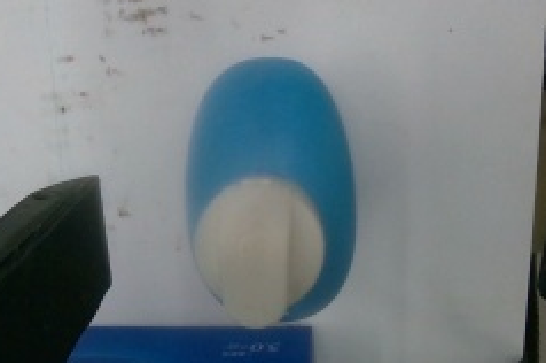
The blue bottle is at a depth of 13 cm.
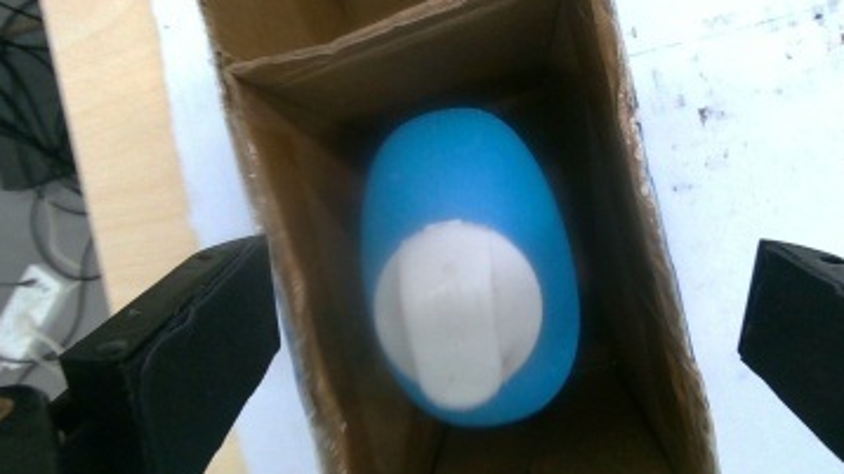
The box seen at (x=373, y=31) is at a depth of 13 cm.
